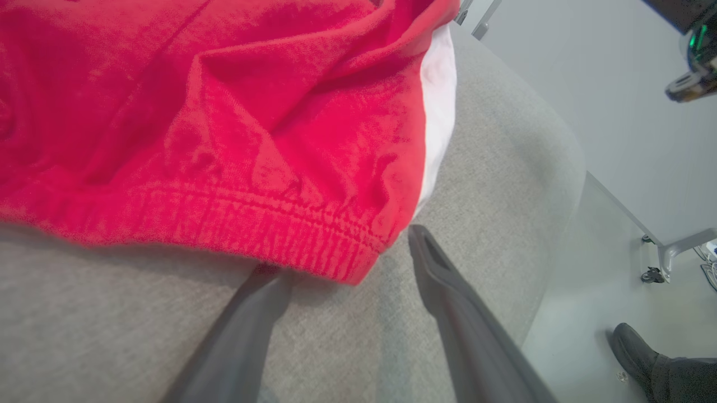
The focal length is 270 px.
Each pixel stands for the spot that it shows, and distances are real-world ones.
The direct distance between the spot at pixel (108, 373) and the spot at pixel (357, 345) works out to 0.076m.
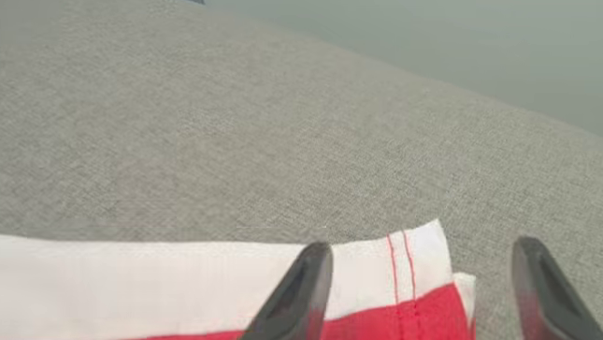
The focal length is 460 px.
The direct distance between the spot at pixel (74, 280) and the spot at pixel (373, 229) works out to 0.095m.
